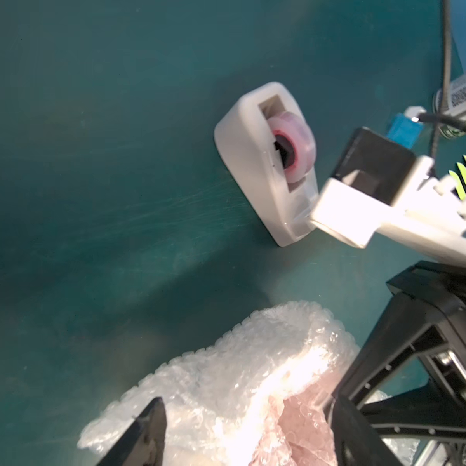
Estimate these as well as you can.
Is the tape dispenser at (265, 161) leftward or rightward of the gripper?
Right, judging by the image.

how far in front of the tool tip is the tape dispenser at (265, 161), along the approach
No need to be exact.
Still 0.13m.

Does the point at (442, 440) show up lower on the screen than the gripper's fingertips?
Yes.

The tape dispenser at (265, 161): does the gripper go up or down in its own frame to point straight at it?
Move up.

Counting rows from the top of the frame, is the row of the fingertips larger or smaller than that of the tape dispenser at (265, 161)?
The row number is larger for the fingertips.

